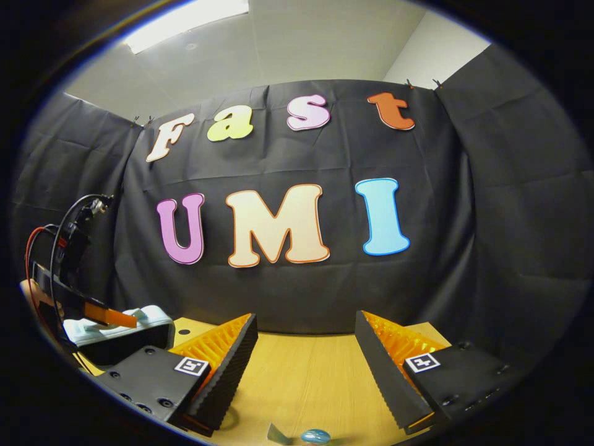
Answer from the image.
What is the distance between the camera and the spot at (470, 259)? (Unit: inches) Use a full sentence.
Along the camera's viewing axis, the spot at (470, 259) is 23.9 in out.
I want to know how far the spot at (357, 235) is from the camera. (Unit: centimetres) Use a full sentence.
The spot at (357, 235) has a depth from the camera of 67.0 cm.
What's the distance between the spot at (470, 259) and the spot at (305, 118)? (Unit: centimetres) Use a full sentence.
A string stretched from the spot at (470, 259) to the spot at (305, 118) would measure 102.6 cm.
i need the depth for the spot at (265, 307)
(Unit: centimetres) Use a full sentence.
Along the camera's viewing axis, the spot at (265, 307) is 68.4 cm out.
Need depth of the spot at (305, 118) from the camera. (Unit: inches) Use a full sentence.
Looking through the camera, the spot at (305, 118) is about 30.2 in away.
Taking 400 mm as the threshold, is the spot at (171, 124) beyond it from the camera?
yes
